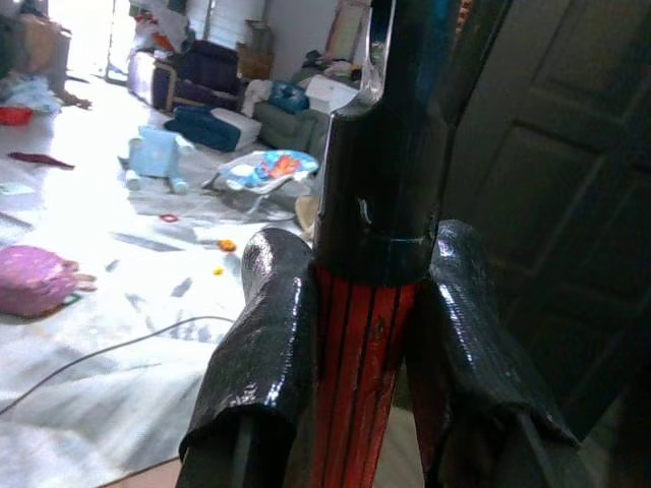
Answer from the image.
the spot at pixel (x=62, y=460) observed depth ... 895 mm
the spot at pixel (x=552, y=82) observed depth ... 919 mm
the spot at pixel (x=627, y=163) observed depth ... 974 mm
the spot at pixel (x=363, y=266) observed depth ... 72 mm
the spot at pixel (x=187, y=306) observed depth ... 1478 mm
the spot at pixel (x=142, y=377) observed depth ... 1145 mm
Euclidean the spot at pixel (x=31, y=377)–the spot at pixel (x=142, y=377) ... 258 mm
